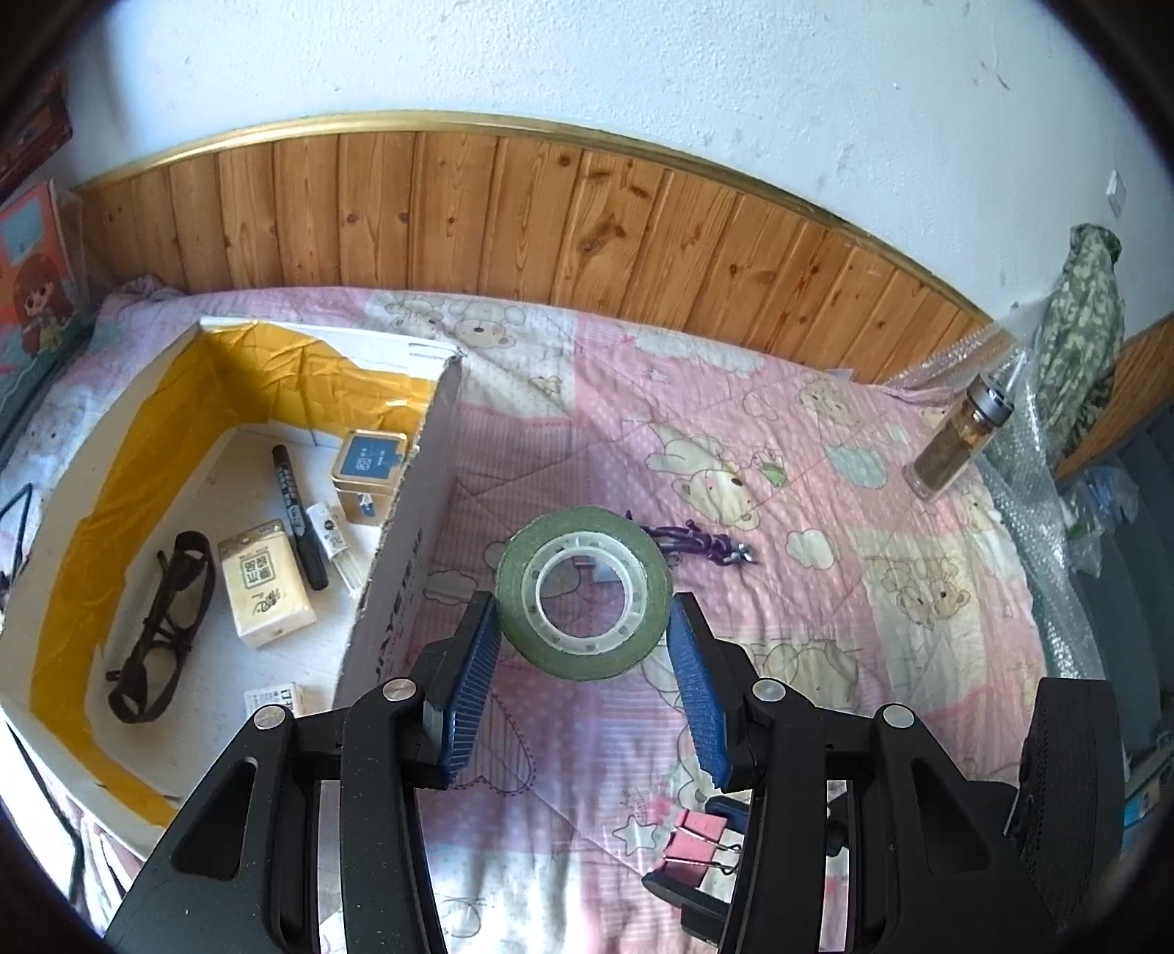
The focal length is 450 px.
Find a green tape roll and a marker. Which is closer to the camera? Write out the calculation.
Green tape roll: pixel (585, 531), depth ≈ 12.3 cm
Marker: pixel (307, 551), depth ≈ 26.2 cm
Depths: 12.3 < 26.2
Closer: green tape roll
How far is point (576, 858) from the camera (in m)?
0.192
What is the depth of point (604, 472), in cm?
37.7
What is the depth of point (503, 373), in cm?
42.6
